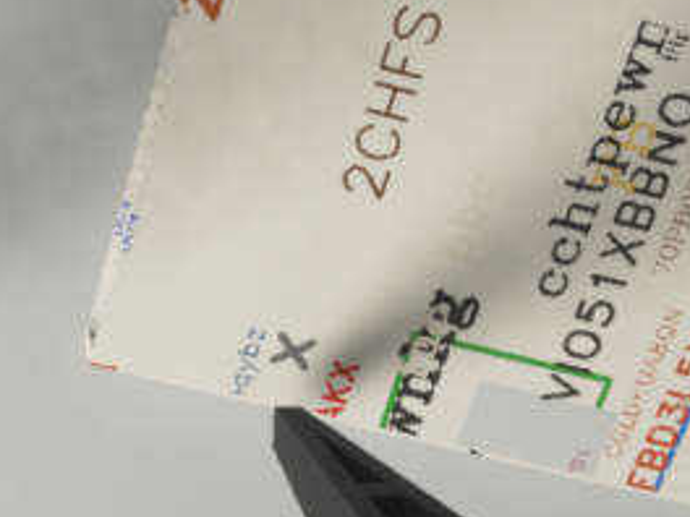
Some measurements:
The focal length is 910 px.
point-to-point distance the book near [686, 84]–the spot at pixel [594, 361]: 0.04 meters
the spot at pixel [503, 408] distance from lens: 0.15 meters
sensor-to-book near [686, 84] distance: 0.15 meters
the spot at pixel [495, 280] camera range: 0.14 meters
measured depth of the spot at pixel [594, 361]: 0.15 meters
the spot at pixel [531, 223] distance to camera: 0.14 meters
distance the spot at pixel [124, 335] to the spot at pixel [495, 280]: 0.05 meters
